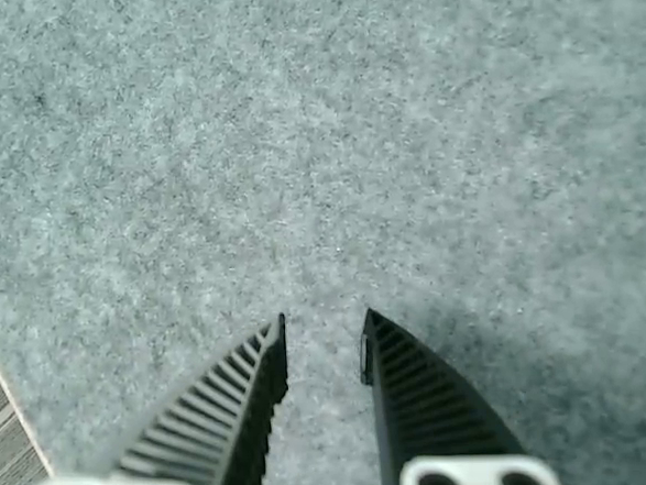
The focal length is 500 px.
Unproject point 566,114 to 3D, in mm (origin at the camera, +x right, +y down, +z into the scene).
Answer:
(72, -38, 148)

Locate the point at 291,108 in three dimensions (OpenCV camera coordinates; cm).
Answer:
(-1.1, -4.6, 17.2)

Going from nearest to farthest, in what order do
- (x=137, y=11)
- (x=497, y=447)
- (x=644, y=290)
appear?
1. (x=497, y=447)
2. (x=644, y=290)
3. (x=137, y=11)

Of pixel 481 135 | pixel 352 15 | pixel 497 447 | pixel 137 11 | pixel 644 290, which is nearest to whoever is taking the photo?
pixel 497 447

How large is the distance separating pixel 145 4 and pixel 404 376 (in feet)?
0.58

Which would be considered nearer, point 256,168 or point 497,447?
point 497,447

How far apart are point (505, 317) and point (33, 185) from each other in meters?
0.18

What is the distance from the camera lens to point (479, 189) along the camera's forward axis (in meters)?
0.15

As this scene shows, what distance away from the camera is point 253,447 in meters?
0.09

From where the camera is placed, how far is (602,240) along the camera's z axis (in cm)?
13.8

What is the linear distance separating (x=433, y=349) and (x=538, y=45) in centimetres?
9.9

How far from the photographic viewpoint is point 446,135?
15.6 cm

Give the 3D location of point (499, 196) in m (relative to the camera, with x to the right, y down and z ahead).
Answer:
(0.052, -0.014, 0.148)

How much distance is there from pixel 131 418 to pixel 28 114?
129 millimetres

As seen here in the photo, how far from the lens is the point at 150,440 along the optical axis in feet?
0.28

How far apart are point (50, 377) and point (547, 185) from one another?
0.18 metres

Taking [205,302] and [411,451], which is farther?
[205,302]

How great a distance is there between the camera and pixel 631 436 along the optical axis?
12.7cm

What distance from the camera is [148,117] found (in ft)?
0.61

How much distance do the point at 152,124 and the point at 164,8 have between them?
4.8 centimetres

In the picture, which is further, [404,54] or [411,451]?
[404,54]

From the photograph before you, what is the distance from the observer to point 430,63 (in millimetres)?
162

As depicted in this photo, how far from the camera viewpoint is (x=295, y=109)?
172mm
